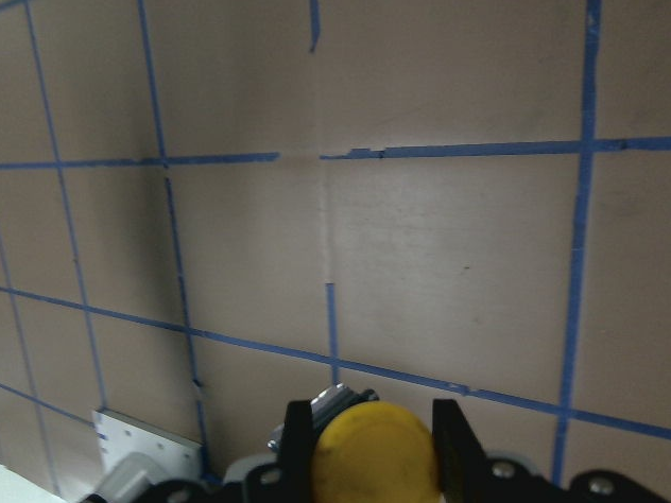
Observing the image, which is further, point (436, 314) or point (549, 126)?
point (436, 314)

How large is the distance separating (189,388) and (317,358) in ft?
0.832

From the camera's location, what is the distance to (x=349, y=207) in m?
0.513

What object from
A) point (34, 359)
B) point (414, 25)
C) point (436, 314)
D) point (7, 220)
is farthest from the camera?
point (34, 359)

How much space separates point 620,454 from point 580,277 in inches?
6.56

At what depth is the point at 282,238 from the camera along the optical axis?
569 mm

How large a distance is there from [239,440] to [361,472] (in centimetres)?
62.1

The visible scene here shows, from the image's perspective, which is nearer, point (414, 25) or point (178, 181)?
point (414, 25)

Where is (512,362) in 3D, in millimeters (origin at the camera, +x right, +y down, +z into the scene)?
(167, 105, 465)

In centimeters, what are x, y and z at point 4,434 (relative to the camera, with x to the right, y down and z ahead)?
(-76.2, 42.3, 112.9)

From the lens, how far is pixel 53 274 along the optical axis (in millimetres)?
844

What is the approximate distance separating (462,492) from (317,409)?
0.070 metres

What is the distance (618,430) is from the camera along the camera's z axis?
0.431 meters

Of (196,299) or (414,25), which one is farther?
(196,299)

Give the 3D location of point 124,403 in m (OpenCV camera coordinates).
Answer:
(-0.355, 0.257, 0.832)

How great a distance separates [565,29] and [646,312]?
233 mm

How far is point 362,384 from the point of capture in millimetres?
563

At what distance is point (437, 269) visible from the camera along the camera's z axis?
1.575ft

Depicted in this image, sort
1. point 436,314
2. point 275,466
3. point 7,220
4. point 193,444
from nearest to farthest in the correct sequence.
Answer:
point 275,466 → point 436,314 → point 193,444 → point 7,220

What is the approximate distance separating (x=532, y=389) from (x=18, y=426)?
1.103m

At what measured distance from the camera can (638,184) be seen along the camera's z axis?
378mm

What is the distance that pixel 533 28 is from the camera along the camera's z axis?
387mm

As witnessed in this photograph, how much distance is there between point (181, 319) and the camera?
70.0cm
